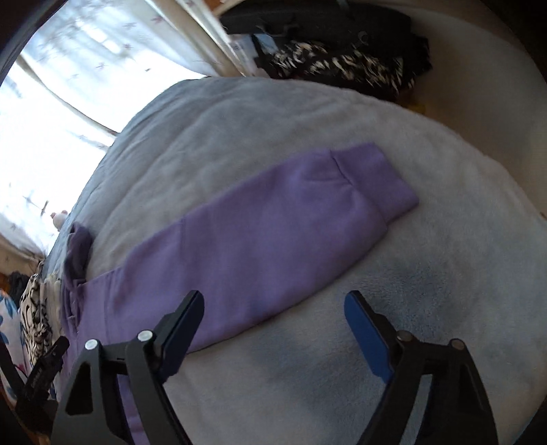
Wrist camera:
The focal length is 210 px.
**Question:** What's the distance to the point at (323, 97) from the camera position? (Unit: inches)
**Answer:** The point at (323, 97) appears at a camera distance of 10.0 inches.

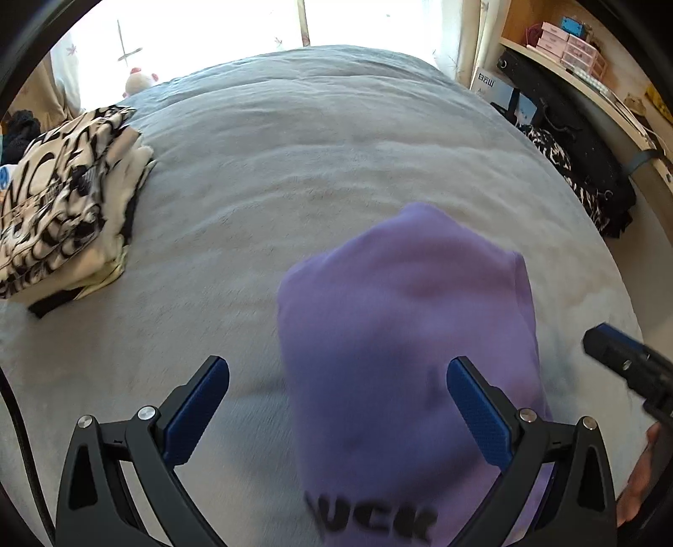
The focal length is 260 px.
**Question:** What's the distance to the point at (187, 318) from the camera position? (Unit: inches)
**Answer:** The point at (187, 318) appears at a camera distance of 9.3 inches.

